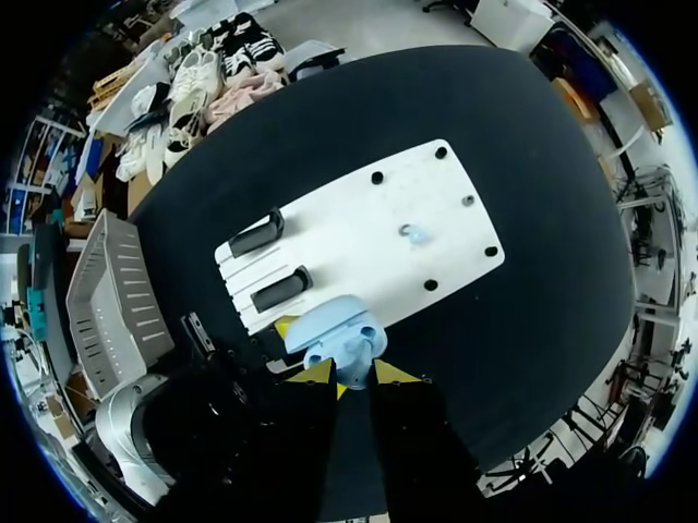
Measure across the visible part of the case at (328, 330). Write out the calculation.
True size: about 4.3 cm
Edge pixels: (300, 316), (377, 356)
Size in the image = sqrt((377 - 300)^2 + (356 - 316)^2) = 87 px
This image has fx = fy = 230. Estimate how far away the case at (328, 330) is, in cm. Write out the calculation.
Distance from the camera = focal length * true size / size in the image = 230 * 4.3 / 87 = 11.4 cm
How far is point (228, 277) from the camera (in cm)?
23.3
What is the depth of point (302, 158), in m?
0.233
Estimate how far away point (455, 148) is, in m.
0.225
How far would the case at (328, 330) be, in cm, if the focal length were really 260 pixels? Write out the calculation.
Distance from the camera = focal length * true size / size in the image = 260 * 4.3 / 87 = 12.9 cm
